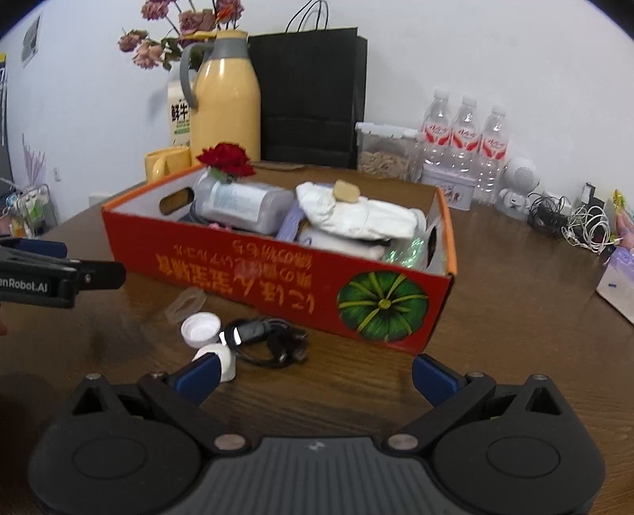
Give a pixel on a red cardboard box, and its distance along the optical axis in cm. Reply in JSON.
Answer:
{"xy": [254, 277], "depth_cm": 20.9}

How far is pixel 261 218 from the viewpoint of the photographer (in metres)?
0.258

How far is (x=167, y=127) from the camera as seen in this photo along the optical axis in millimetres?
736

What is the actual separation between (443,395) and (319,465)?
0.071 m

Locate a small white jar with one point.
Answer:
(222, 359)

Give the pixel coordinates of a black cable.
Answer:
[270, 341]

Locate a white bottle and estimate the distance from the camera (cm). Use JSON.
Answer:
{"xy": [242, 206], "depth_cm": 25.6}

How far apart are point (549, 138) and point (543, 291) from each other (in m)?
0.434

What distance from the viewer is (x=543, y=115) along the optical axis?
416 millimetres

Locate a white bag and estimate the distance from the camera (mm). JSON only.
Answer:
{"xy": [357, 214], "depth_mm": 233}

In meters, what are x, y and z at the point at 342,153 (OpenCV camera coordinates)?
(0.048, -0.255, 0.530)

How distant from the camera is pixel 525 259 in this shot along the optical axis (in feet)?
1.160

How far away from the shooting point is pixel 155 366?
17.8 centimetres

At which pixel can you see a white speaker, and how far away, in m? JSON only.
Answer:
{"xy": [519, 186], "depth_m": 0.484}

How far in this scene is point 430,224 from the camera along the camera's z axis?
311 millimetres

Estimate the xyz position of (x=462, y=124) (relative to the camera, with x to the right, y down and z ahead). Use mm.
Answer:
(298, -334, 489)

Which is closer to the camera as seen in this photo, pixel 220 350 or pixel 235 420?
pixel 235 420

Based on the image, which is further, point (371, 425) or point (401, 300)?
point (401, 300)

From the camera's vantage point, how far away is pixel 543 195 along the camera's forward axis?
485mm

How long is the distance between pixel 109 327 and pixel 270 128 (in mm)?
513

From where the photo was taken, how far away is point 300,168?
381 millimetres

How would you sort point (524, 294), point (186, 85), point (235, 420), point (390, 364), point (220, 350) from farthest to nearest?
point (186, 85) → point (524, 294) → point (390, 364) → point (220, 350) → point (235, 420)

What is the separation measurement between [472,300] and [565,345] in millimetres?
115
